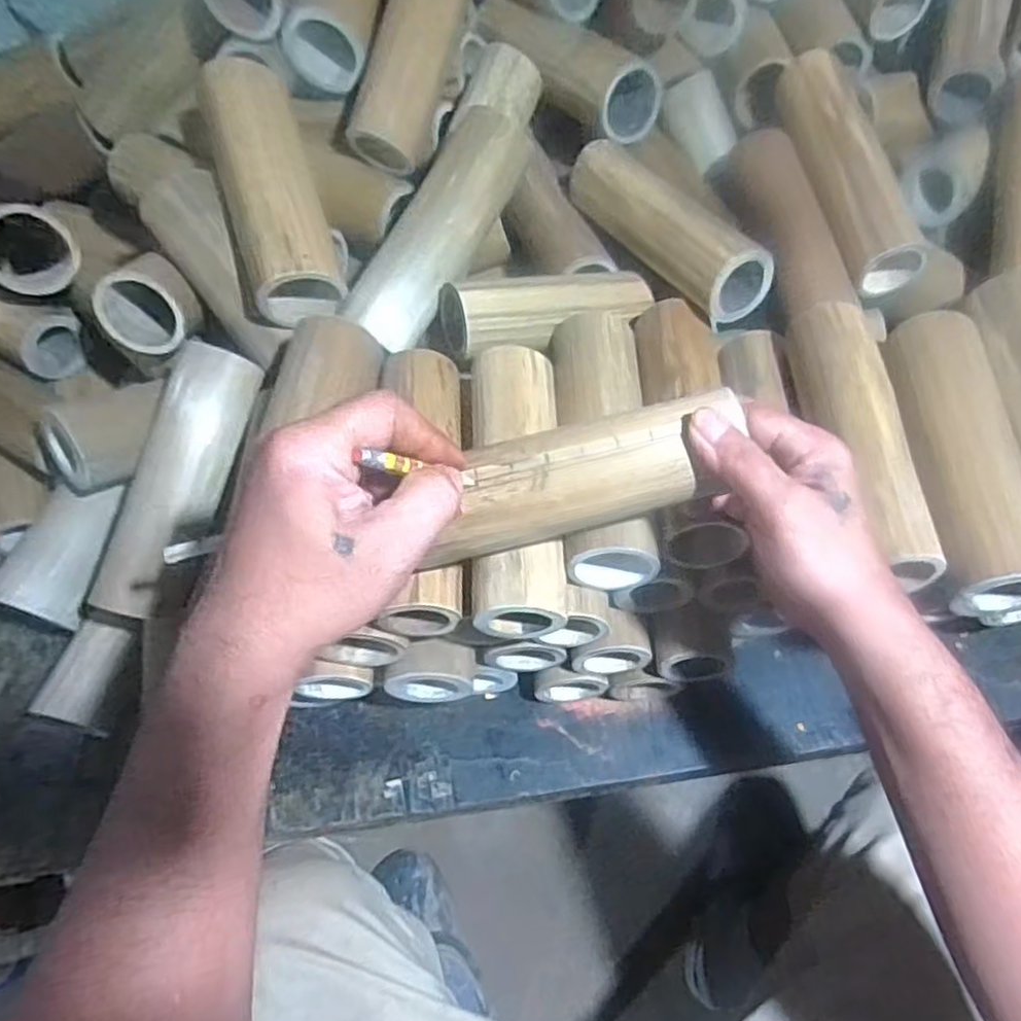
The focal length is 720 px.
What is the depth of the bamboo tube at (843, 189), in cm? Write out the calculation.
Edges: (793, 58), (903, 288)
Actual size ≈ 18.1 cm
Apparent size = √((903 - 793)² + (288 - 58)²) = 255 px
Distance from the camera = focal length × actual size / apparent size = 720 × 18.1 / 255 = 51.1 cm
